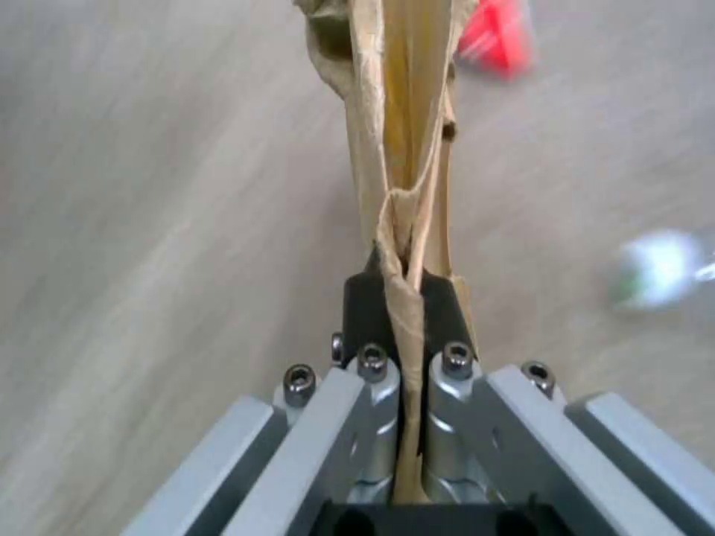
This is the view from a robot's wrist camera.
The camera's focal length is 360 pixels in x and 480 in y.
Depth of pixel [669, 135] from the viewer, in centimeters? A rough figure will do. 31 centimeters
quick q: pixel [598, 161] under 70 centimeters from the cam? Yes
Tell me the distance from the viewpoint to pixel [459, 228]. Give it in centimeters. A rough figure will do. 24 centimeters
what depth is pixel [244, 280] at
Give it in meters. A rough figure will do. 0.21 meters
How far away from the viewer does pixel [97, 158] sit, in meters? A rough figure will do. 0.25 meters
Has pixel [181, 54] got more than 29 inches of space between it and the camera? No
